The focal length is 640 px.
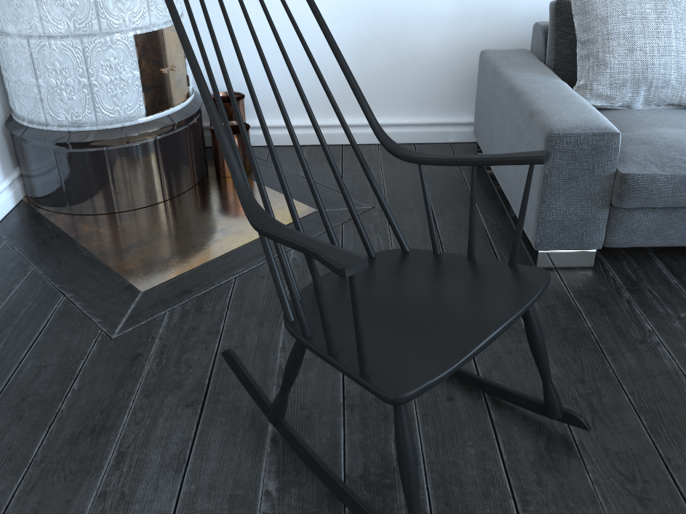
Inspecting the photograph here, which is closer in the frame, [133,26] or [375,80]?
[133,26]

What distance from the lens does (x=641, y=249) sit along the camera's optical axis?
7.18 ft

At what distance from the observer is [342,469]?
1.45 m

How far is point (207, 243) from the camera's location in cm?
227

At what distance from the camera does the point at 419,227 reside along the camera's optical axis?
7.69 feet

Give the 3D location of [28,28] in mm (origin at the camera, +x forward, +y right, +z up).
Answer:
(2132, -1080, 780)

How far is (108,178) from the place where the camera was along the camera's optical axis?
2403 millimetres

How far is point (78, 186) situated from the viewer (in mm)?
2408

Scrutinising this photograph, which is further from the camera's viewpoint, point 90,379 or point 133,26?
point 133,26

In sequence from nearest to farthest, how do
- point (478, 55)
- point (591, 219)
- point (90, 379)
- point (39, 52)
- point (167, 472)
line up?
point (167, 472) < point (90, 379) < point (591, 219) < point (39, 52) < point (478, 55)

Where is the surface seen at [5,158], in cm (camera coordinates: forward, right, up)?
(250, -132, 39)

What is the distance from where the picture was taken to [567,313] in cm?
189

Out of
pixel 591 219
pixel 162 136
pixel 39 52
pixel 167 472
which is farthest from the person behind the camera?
pixel 162 136

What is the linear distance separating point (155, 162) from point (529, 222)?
4.63 feet

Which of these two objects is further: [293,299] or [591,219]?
[591,219]

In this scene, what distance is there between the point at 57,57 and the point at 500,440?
1.87 metres

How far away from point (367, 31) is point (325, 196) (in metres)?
0.82

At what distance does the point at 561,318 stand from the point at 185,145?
157 centimetres

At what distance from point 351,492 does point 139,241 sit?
1.31 meters

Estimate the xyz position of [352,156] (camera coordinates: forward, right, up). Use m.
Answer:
(2.92, 0.04, 0.46)

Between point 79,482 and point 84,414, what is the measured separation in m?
0.20

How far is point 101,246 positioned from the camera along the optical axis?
227 centimetres

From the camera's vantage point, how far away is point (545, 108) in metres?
1.99
